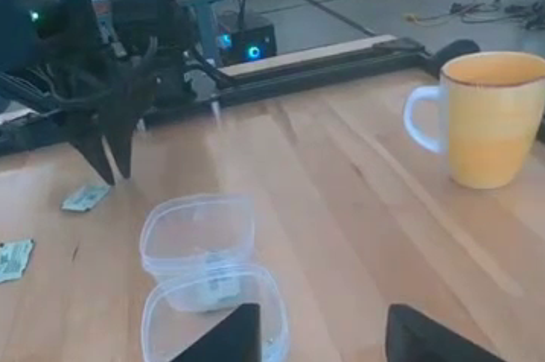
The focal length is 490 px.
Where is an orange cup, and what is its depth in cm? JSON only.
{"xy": [494, 90], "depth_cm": 39.4}
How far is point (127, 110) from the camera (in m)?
0.48
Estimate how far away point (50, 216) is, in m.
0.54
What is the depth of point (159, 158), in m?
0.62
